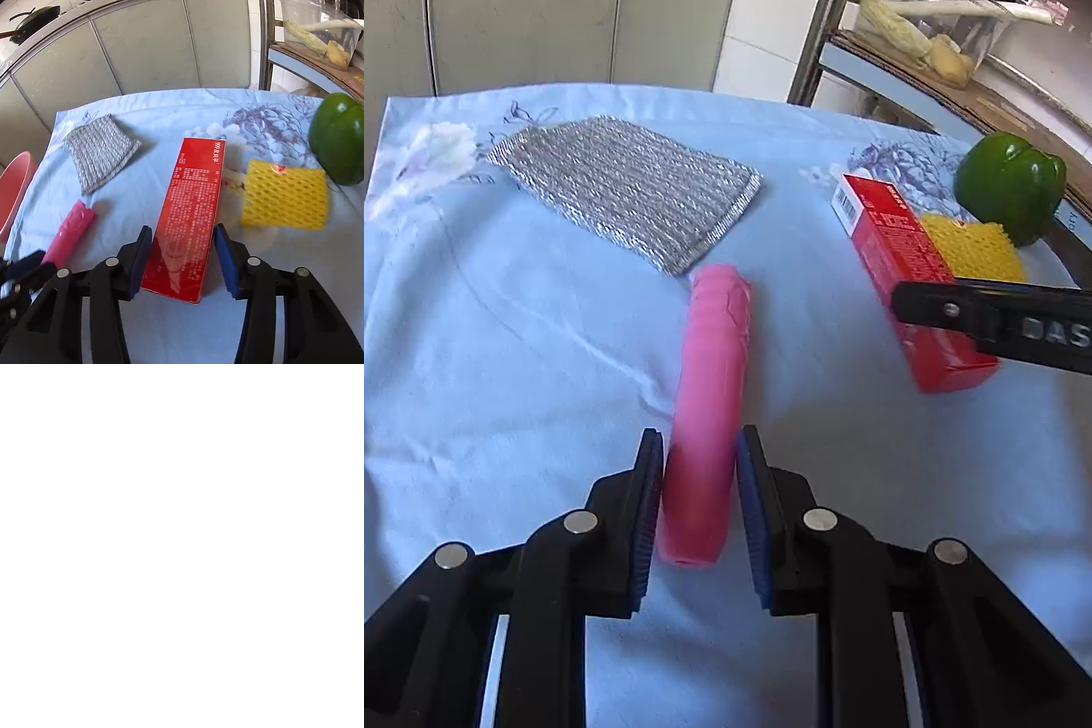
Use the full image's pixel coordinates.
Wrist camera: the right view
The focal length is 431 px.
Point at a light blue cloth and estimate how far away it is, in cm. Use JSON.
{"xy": [482, 363], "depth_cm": 14.9}
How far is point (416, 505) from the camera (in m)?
0.111
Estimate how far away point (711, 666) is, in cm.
10.1
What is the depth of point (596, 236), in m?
0.199
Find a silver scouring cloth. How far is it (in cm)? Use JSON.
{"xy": [629, 195], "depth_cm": 20.8}
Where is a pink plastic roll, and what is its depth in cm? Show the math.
Location: (714, 390)
Endpoints: (673, 411), (740, 420)
Size in the image = √((740 - 673)² + (420 - 411)²) = 68 px
Real size ≈ 2.1 cm
Distance = focal length × real size / size in the image = 431 × 2.1 / 68 = 13.3 cm
